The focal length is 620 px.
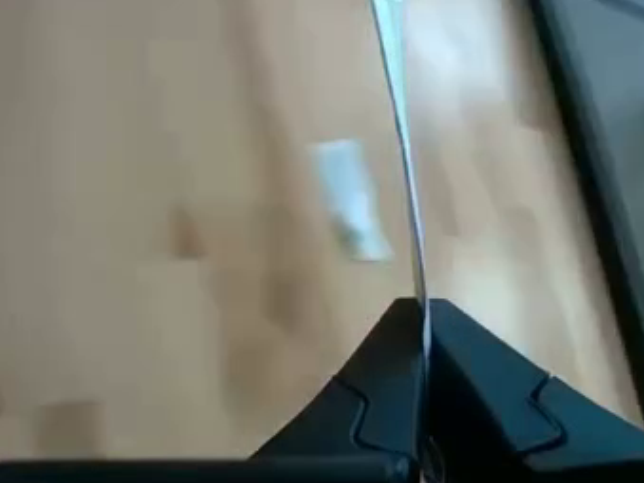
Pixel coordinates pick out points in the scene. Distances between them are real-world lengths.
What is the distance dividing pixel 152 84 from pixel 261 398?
13.2 centimetres

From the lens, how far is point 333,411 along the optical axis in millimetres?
67

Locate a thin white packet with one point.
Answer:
(394, 115)

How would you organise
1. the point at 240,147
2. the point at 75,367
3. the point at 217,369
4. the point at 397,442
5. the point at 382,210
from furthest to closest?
the point at 382,210, the point at 240,147, the point at 217,369, the point at 75,367, the point at 397,442

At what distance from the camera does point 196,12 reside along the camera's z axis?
0.908ft

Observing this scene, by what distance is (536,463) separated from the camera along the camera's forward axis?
2.18 inches

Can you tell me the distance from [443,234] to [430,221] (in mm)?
11

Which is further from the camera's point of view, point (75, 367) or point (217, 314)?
point (217, 314)

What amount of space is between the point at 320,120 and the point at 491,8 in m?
0.19

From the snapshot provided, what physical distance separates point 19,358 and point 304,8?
20.9 cm

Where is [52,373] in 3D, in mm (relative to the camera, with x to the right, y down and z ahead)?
(-86, 42, 207)

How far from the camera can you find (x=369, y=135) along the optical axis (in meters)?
0.31

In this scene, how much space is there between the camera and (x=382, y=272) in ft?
0.96

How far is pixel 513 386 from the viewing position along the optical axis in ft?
0.23

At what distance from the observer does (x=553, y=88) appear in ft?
1.38

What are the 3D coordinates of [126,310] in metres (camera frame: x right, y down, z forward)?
(-0.068, 0.024, 0.225)

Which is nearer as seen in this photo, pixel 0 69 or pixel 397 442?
pixel 397 442

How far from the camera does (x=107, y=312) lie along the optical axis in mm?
222
